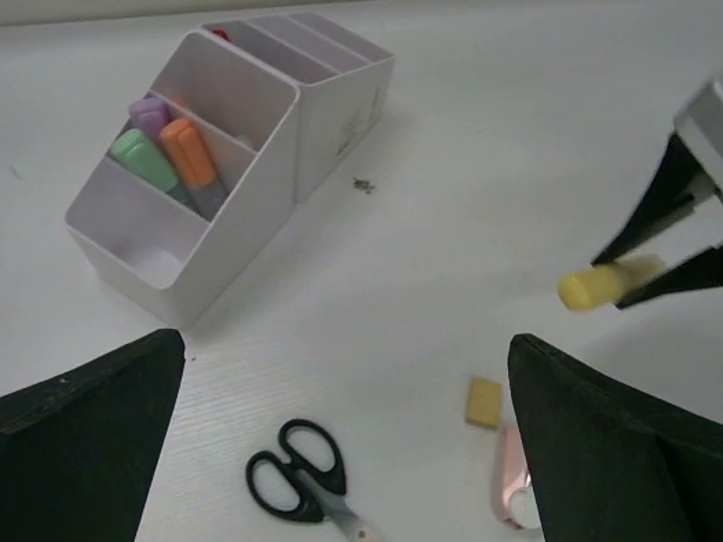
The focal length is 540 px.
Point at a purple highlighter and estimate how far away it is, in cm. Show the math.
Location: (149, 114)
Opposite edges: (130, 107), (164, 125)
Size in pixels = sqrt((164 - 130)^2 + (125 - 107)^2) = 38 px
Actual size: about 2.4 cm
Depth = focal length * actual size / size in pixels = 540 * 2.4 / 38 = 34.1 cm
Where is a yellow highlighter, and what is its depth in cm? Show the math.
Location: (590, 289)
Opposite edges: (607, 264), (618, 301)
Size in pixels = sqrt((618 - 607)^2 + (301 - 264)^2) = 39 px
Actual size: about 2.2 cm
Depth = focal length * actual size / size in pixels = 540 * 2.2 / 39 = 30.5 cm
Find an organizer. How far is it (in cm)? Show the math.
Location: (280, 96)
Opposite edges: (153, 82), (292, 208)
Size in pixels = sqrt((292 - 153)^2 + (208 - 82)^2) = 188 px
Actual size: about 13.7 cm
Depth = focal length * actual size / size in pixels = 540 * 13.7 / 188 = 39.4 cm
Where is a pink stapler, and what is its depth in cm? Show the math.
Location: (515, 509)
Opposite edges: (498, 435), (520, 529)
Size in pixels = sqrt((520 - 498)^2 + (529 - 435)^2) = 97 px
Actual size: about 6.5 cm
Depth = focal length * actual size / size in pixels = 540 * 6.5 / 97 = 36.2 cm
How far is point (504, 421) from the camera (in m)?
0.395
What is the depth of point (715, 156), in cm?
19.5
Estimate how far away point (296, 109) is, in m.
0.355
